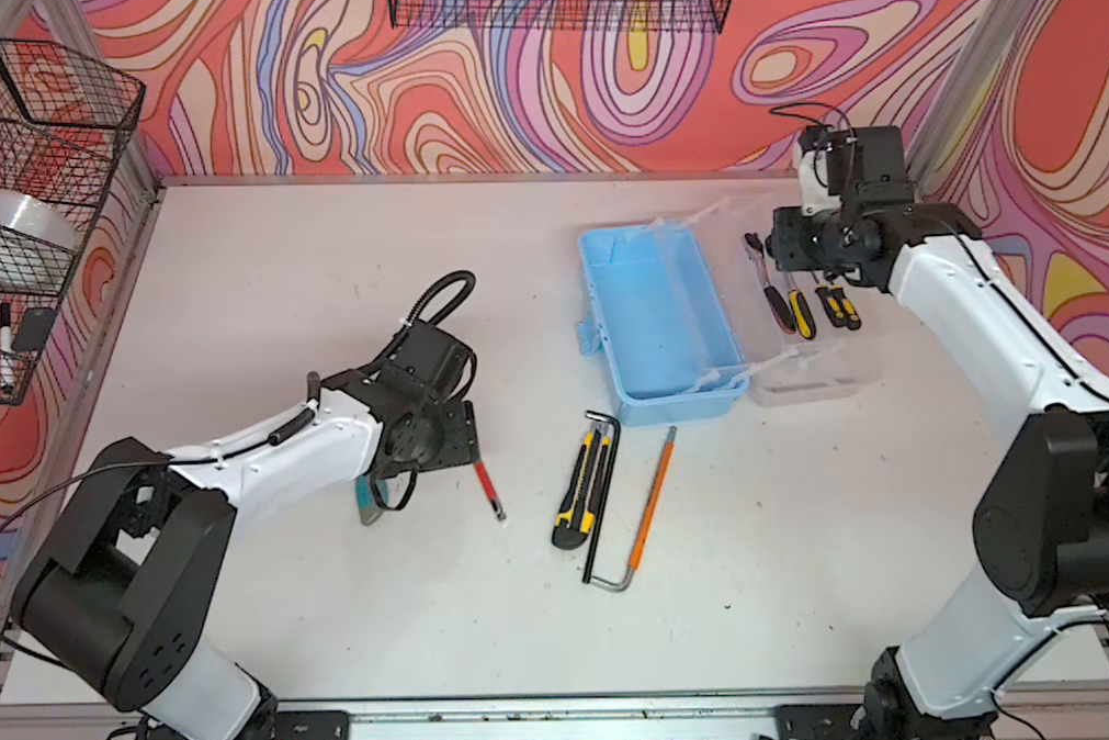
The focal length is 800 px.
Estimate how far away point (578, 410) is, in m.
0.986
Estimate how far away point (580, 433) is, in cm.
96.5
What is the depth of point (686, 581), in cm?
85.8
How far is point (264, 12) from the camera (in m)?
1.064
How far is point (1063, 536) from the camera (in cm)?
47.3
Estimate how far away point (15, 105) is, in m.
0.895
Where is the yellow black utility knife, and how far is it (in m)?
(577, 515), 0.888 m
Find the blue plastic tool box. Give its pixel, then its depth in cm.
(664, 348), 104.1 cm
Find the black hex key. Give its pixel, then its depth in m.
(613, 450), 0.948 m
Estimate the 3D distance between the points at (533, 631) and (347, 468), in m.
0.339
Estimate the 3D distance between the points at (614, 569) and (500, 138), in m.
0.648
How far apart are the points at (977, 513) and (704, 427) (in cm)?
44.3
